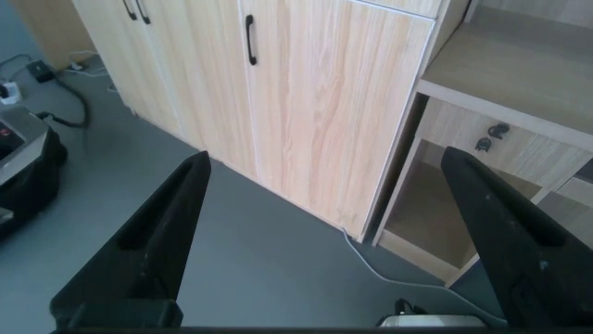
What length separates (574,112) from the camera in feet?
1.719

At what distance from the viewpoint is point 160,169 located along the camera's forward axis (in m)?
1.309

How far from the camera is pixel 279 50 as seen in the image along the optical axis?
708 millimetres

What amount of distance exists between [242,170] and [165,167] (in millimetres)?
387

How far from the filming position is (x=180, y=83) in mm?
1036

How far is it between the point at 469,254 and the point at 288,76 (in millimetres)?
731

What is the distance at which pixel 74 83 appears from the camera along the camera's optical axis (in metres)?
1.670

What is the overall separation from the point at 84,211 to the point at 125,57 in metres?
0.620

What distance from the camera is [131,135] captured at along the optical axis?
143.2cm

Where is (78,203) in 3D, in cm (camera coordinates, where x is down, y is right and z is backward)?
(12.0, -87.3, -121.0)

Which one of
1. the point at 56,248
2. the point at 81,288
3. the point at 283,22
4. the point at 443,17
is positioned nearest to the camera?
the point at 81,288

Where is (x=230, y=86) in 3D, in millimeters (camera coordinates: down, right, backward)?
(-255, -192, -889)

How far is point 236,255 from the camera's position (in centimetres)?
107.6

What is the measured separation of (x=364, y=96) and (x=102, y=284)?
659mm

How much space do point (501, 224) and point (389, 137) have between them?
2.096 feet

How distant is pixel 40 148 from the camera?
112.0cm

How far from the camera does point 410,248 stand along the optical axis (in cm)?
99.3

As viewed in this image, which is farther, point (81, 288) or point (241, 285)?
point (241, 285)

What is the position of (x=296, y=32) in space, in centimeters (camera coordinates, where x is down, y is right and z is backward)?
(-30.7, 0.4, -65.4)

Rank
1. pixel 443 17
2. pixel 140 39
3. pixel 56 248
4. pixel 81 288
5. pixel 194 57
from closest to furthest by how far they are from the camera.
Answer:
pixel 81 288, pixel 443 17, pixel 194 57, pixel 140 39, pixel 56 248

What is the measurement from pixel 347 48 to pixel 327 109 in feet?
0.545

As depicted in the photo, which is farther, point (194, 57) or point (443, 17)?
point (194, 57)

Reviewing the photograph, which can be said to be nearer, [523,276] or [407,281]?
[523,276]
